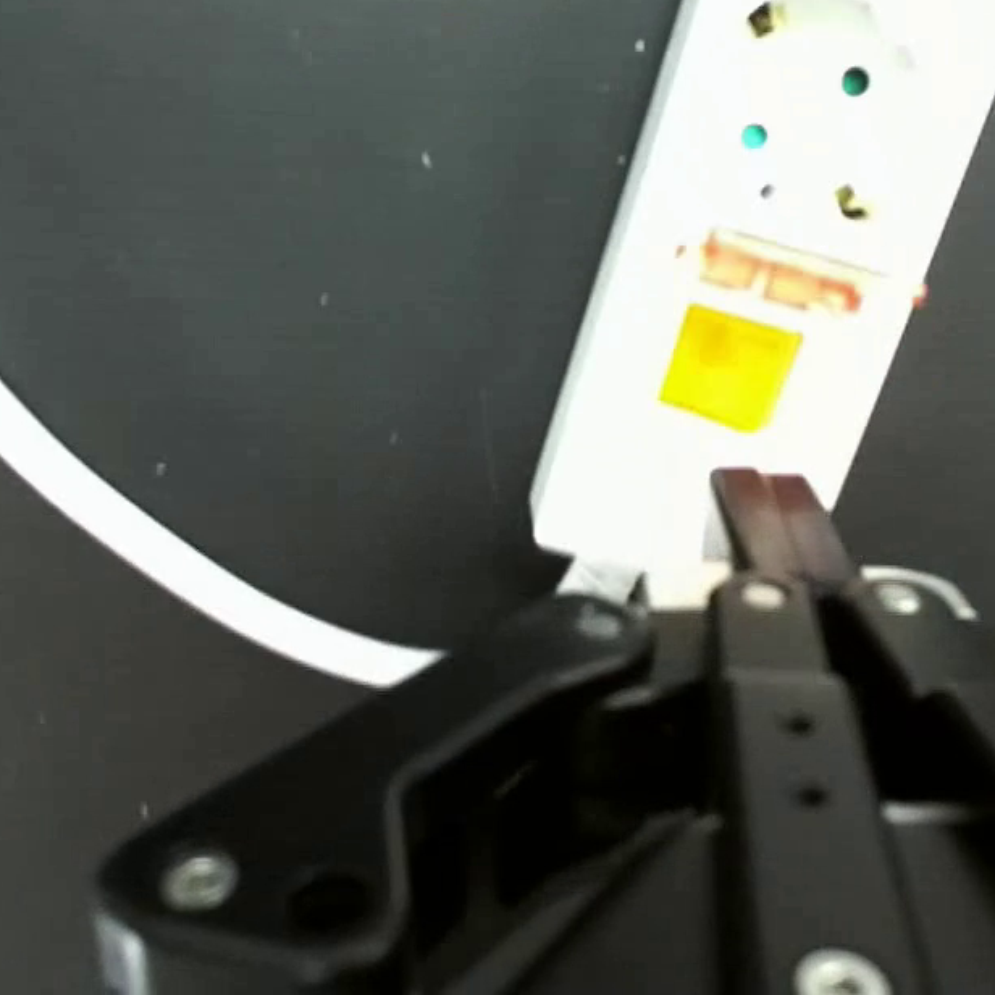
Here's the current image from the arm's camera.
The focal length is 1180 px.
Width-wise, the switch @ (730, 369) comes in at 2 centimetres.
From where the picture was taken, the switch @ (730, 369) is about 20 centimetres away.
